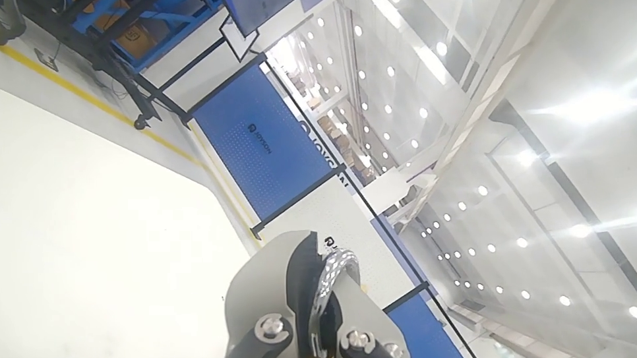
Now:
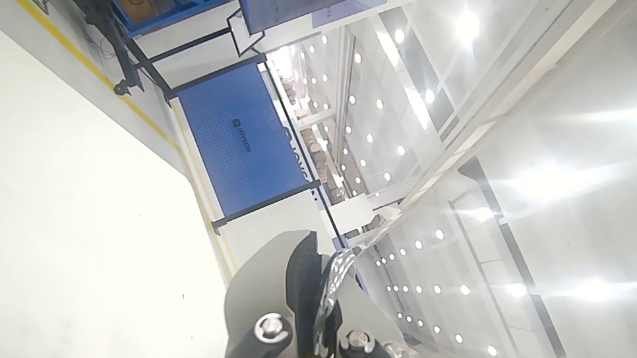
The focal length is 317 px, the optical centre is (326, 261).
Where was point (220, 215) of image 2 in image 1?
[257, 220]
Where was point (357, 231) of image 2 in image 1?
[395, 206]
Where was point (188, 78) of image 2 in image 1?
[199, 96]
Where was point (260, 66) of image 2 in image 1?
[262, 66]
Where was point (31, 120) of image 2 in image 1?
[41, 161]
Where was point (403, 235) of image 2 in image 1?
[444, 200]
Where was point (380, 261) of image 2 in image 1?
[425, 232]
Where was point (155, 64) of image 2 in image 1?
[166, 92]
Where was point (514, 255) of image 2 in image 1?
[569, 194]
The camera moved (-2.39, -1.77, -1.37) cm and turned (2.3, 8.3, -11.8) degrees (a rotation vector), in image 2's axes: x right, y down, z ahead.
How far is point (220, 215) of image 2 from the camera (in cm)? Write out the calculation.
Match in image 1: (257, 220)
Lens distortion: small
With the camera's turn undone = (257, 220) rotated by (-2.3, -8.3, 11.8) degrees = (217, 213)
Parallax in x = 217 − 220 = -3 px, too small to triangulate
Depth by eye ≈ 320.6 cm
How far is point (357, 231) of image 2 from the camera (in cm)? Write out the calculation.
Match in image 1: (395, 206)
Lens distortion: small
With the camera's turn undone = (395, 206) rotated by (-2.3, -8.3, 11.8) degrees = (356, 230)
Parallax in x = 356 − 357 = -1 px, too small to triangulate
Depth by eye ≈ 682.7 cm
